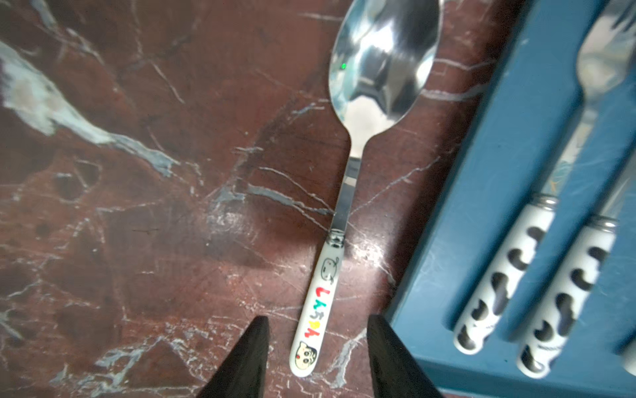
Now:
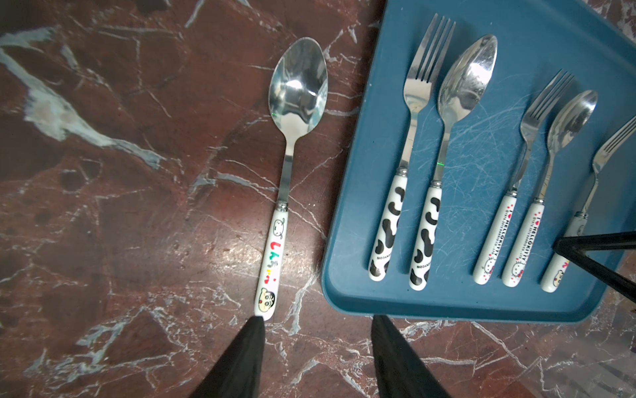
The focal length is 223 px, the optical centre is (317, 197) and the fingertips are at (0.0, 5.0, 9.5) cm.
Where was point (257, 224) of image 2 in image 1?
[299, 256]
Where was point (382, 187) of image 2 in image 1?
[498, 220]
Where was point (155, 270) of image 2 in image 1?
[173, 300]
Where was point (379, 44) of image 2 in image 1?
out of view
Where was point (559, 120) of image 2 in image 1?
out of view
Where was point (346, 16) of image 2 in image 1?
out of view
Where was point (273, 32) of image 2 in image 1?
out of view
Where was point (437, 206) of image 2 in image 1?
[600, 261]
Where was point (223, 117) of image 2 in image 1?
[258, 103]
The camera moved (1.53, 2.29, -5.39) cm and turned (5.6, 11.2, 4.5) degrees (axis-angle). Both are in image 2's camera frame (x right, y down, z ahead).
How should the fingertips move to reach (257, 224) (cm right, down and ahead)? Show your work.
Match in image 1: (299, 256)
Lens distortion: small
Without the rotation = (299, 256) rotated by (-5.6, -11.2, -4.5) degrees = (258, 286)
Disparity in y = 286 - 224 = 62 px
Pixels from centre = 286 - 197 = 89 px
Depth = (focal length · move down - pixels from centre · move ahead) / disparity = (223 · 2.29 - 89 · (-5.39)) / 62 = (510.67 - (-479.71)) / 62 = 990.38 / 62 = 16.0 cm
Right of the camera = (x - centre x) · depth / focal length = (257 - 317) · 16.0 / 223 = -4.3 cm
Down from the camera = (y - centre y) · depth / focal length = (224 - 197) · 16.0 / 223 = 1.9 cm
From the fingertips = (right, down, depth) - fingertips = (-4.3, 1.9, 16.0) - (0.0, 5.0, 9.5) = (-4.3, -3.1, 6.5) cm
Between the fingers? no
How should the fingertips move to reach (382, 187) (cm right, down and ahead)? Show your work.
Match in image 1: (498, 220)
Lens distortion: small
Without the rotation = (498, 220) rotated by (-5.6, -11.2, -4.5) degrees = (438, 227)
Disparity in x = 438 - 382 = 56 px
Pixels from centre = 438 - 317 = 121 px
Depth = (focal length · move right - pixels from centre · move ahead) / disparity = (223 · 1.53 - 121 · (-5.39)) / 56 = (341.19 - (-652.19)) / 56 = 993.38 / 56 = 17.7 cm
Right of the camera = (x - centre x) · depth / focal length = (382 - 317) · 17.7 / 223 = 5.2 cm
Down from the camera = (y - centre y) · depth / focal length = (187 - 197) · 17.7 / 223 = -0.8 cm
From the fingertips = (right, down, depth) - fingertips = (5.2, -0.8, 17.7) - (0.0, 5.0, 9.5) = (5.2, -5.8, 8.2) cm
Between the fingers? no
